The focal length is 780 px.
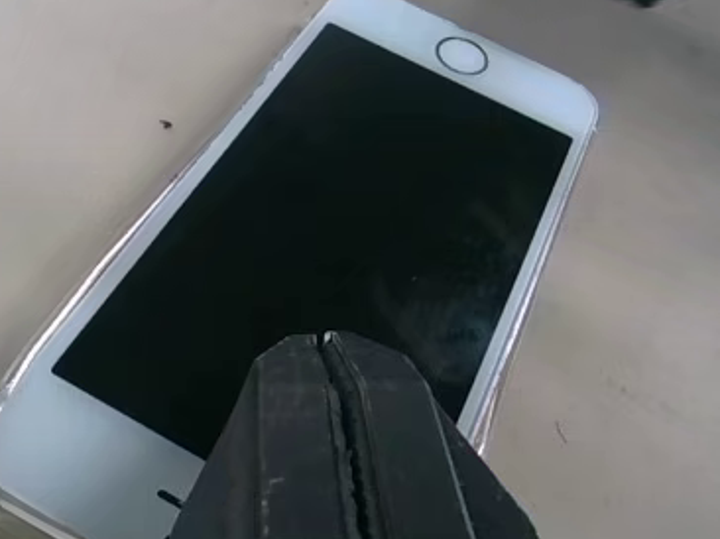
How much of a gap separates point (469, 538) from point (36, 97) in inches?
4.22

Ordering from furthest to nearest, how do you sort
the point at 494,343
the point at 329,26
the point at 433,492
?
the point at 329,26 > the point at 494,343 > the point at 433,492

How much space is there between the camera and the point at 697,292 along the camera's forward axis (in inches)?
6.05

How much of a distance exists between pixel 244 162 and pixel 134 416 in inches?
1.97

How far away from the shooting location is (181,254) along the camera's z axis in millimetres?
110

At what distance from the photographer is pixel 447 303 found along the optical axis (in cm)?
11.9

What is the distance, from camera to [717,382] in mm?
141

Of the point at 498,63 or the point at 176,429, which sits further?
the point at 498,63

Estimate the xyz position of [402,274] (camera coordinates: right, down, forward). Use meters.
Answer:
(0.006, 0.001, 0.120)

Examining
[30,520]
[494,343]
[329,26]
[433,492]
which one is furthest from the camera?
[329,26]

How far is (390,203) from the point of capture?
0.129 m

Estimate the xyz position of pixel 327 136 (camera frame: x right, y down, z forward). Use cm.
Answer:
(-0.6, -2.2, 13.4)

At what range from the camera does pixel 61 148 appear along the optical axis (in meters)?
0.125

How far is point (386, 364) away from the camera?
0.080 meters

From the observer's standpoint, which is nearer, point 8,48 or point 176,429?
point 176,429

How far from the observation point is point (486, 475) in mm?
68

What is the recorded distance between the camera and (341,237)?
121 millimetres

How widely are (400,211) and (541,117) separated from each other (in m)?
0.040

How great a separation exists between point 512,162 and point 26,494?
97mm

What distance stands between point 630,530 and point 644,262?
5.6 cm

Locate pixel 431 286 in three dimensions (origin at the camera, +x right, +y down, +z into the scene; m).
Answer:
(0.011, 0.003, 0.120)

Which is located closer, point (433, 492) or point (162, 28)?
point (433, 492)

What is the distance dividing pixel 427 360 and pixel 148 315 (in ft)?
0.132
